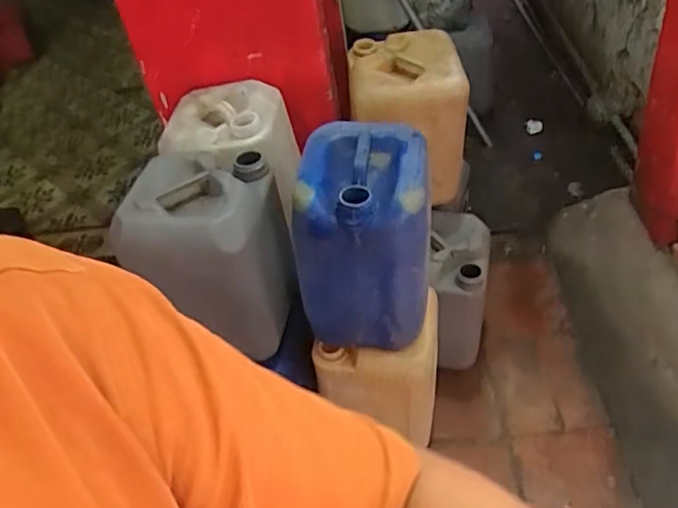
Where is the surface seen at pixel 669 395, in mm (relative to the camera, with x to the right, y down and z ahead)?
(856, 367, 1597)

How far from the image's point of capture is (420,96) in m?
1.462

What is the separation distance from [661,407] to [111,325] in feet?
5.548

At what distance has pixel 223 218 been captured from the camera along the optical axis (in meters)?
1.156

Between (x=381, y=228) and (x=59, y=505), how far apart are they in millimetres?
886

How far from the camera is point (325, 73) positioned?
5.365ft

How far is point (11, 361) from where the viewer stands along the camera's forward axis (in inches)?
8.12

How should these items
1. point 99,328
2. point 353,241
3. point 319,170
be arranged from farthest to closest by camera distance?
point 319,170 > point 353,241 > point 99,328

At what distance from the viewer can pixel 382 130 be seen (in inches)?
51.27

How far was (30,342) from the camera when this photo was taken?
0.697 ft

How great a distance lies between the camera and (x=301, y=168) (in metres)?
1.226

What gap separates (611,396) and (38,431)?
1.746 metres

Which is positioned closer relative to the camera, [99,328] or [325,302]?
[99,328]

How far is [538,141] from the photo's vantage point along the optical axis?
2.472 metres

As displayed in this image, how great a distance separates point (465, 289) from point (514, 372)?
1.076ft

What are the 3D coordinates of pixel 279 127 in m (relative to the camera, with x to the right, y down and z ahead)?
(-0.140, -0.299, 1.466)

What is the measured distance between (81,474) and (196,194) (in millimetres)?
1089

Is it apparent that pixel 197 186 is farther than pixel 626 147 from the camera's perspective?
No

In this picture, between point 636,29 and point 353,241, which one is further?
point 636,29

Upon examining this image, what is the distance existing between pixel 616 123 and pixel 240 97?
1.570 m

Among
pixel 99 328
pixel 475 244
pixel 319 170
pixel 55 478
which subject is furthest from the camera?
pixel 475 244

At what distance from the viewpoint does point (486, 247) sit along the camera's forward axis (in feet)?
5.061

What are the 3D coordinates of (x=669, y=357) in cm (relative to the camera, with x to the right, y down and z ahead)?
(86.5, 27.0, 160.8)
